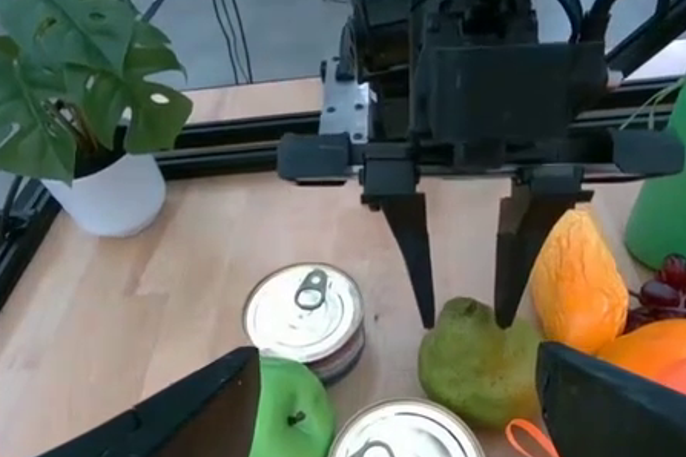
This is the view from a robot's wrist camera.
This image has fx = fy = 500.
(1) Sweeping your gaze down the frame from its upper edge, which would you notice first, the green pear located at 478,368 or the silver can located at 402,451?
A) the green pear
B) the silver can
Solution: A) the green pear
(2) As the wrist camera sees it, which direction, left or right, brings the gripper toward contact with the green apple located at 284,437?
A) right
B) left
Solution: B) left
(3) Someone behind the camera has a finger on the green apple located at 284,437. Should I tell them to slide it right or left to reach the green pear located at 478,368?
A) left
B) right
Solution: B) right
(4) Would it be a mistake to describe the mango located at 576,284 as being to the left of the silver can located at 402,451 in this photo?
A) yes
B) no
Solution: A) yes
(5) Spin the picture half a turn in its own plane. Which side of the mango located at 576,284 is the silver can located at 402,451 on then, right or left?
A) right
B) left
Solution: A) right
(6) Reading the picture downward from its upper edge, which comes last, the green pear located at 478,368 or the green apple located at 284,437?
A) the green apple
B) the green pear
Solution: A) the green apple
